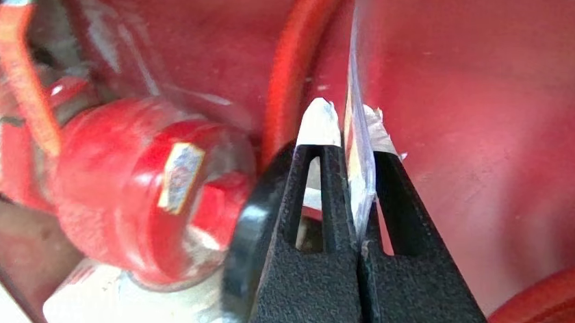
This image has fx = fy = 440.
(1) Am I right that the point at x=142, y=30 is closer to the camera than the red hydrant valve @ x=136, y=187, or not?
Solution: no
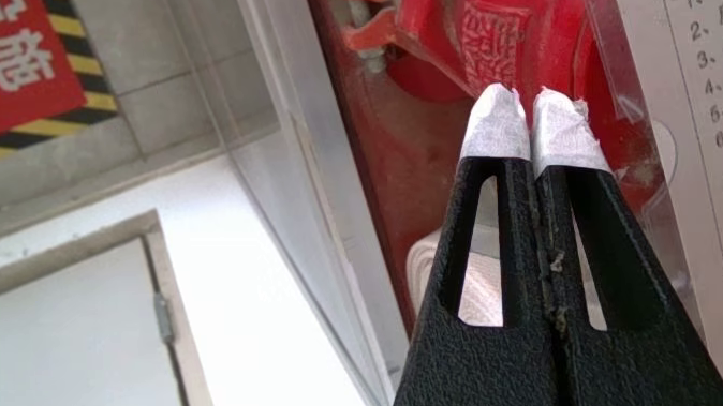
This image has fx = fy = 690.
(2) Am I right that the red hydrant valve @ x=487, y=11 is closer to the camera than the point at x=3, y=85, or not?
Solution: yes
